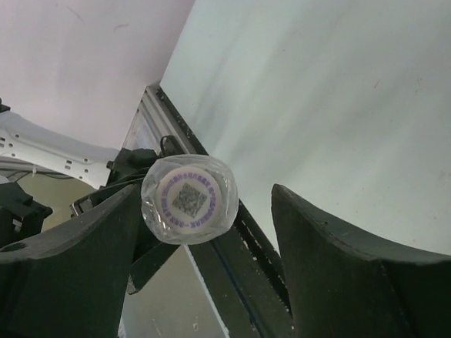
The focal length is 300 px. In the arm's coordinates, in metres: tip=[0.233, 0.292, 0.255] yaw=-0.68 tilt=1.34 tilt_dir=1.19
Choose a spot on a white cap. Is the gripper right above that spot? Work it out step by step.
White cap: pixel (188, 199)
Going straight down, the gripper lands at: (403, 216)
Offset right in the image ≈ -0.018 m
Offset up in the image ≈ -0.003 m
Image right, in the arm's axes = (cos(yaw), sin(yaw)) = (cos(-0.68), sin(-0.68)) = (0.778, -0.629)
Image up, in the arm's axes = (-sin(yaw), cos(yaw)) = (0.629, 0.778)
Move = offset right × image right + offset up × image up = -0.018 × (0.778, -0.629) + (-0.003) × (0.629, 0.778) = (-0.016, 0.009) m
Goal = tip + move = (0.233, 0.292) + (-0.016, 0.009) = (0.217, 0.301) m
Length of the move = √((-0.016)² + 0.009²) = 0.018 m
Lined up (within 0.02 m)? 0.018 < 0.02, so yes
